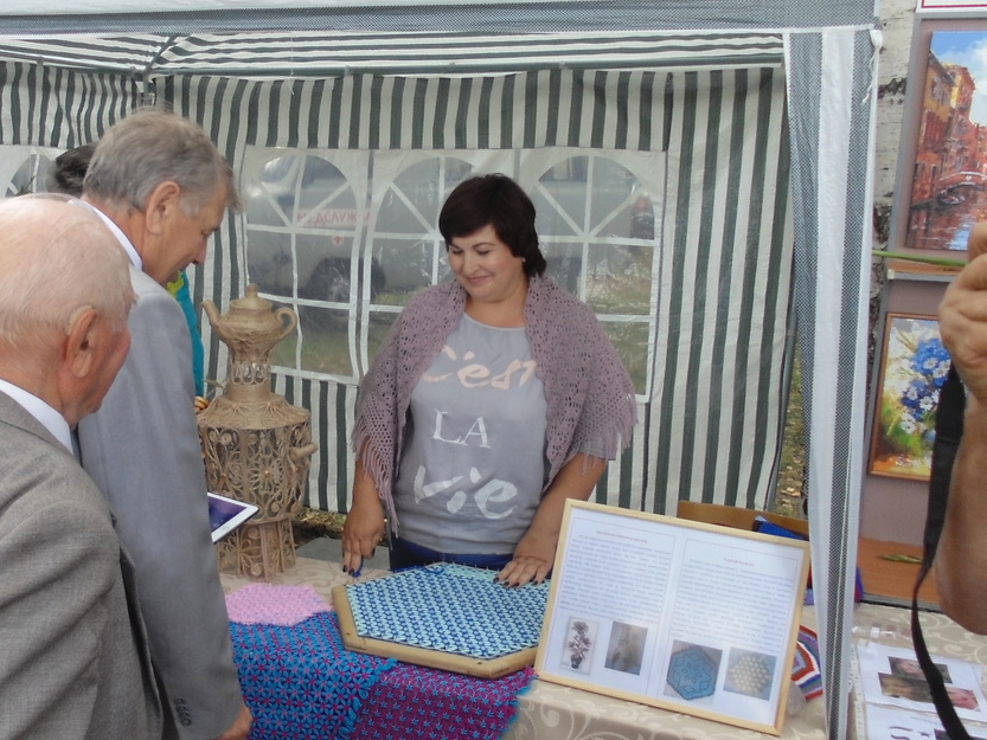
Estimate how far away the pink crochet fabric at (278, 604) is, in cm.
215.8
